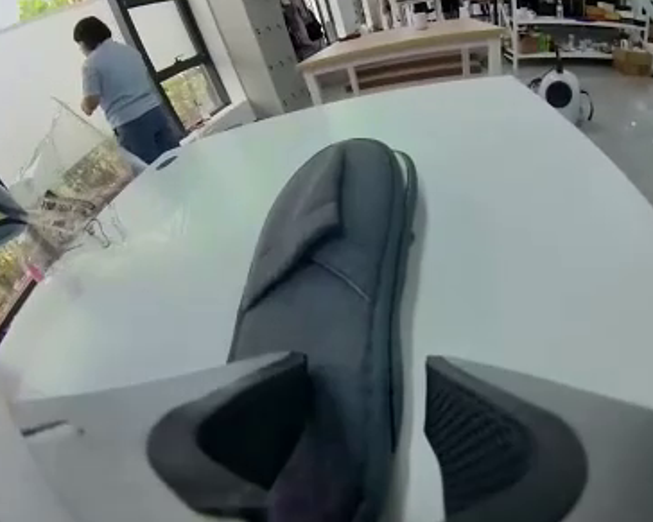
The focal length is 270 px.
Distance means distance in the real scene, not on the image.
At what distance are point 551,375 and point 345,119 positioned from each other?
0.410 metres

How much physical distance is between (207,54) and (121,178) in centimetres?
191.0

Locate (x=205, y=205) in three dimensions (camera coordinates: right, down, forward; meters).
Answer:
(-0.156, -0.068, 0.331)

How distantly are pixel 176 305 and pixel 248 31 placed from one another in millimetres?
3444

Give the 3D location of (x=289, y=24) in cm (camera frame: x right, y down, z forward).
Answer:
(-66.4, -351.0, 317.3)

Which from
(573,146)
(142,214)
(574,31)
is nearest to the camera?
(573,146)

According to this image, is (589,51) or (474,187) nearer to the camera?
(474,187)

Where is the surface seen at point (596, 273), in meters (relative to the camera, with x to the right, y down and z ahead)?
(0.159, 0.013, 0.116)

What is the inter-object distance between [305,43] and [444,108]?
4.673 metres

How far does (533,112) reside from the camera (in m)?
0.243

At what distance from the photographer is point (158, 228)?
0.332m

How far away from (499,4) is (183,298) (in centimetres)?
455.4

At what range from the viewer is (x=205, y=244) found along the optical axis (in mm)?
273

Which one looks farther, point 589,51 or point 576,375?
point 589,51

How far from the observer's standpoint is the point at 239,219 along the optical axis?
0.929 feet

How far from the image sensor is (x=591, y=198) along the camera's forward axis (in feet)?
0.478

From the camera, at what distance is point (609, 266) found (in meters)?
0.114

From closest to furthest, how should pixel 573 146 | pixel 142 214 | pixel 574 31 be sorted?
pixel 573 146, pixel 142 214, pixel 574 31

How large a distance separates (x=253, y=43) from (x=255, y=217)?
3348 mm

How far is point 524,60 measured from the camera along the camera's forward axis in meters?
2.464

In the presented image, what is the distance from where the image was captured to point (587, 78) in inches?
69.53

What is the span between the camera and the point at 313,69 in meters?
1.140

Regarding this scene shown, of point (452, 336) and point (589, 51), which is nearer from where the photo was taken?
point (452, 336)
